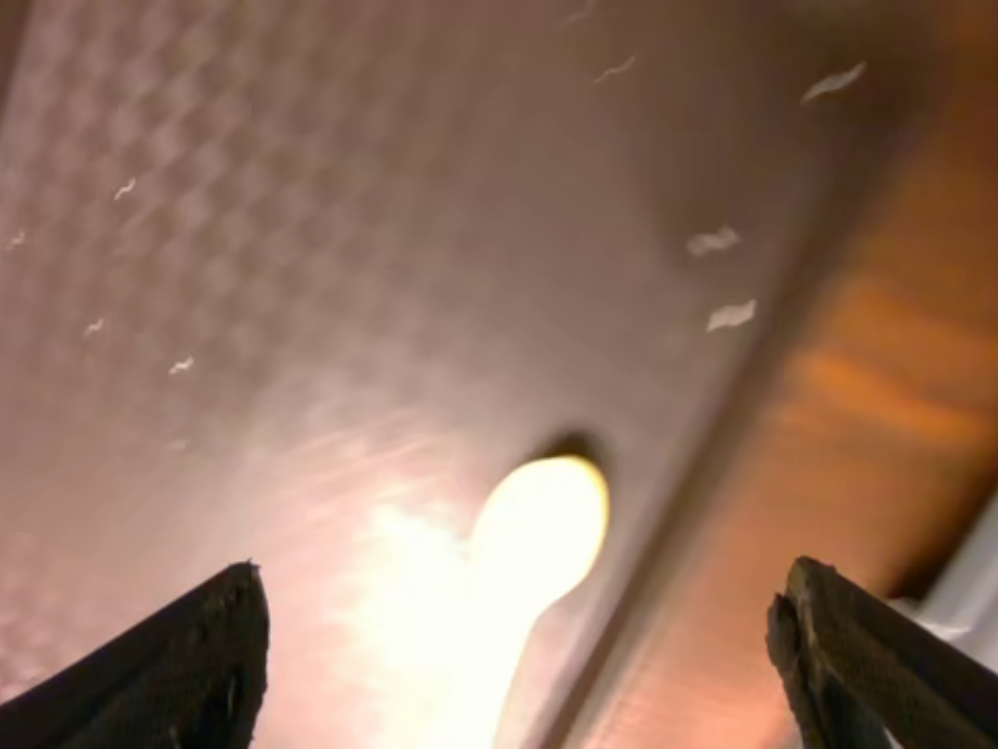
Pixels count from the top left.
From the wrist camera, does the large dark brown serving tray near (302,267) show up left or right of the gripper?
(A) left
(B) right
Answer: (A) left
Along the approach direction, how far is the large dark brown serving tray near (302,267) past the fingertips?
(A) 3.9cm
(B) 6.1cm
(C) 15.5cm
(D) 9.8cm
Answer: (C) 15.5cm
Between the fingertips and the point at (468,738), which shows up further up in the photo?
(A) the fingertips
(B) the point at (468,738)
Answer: (A) the fingertips
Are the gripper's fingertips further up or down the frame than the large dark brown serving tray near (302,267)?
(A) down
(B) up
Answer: (A) down
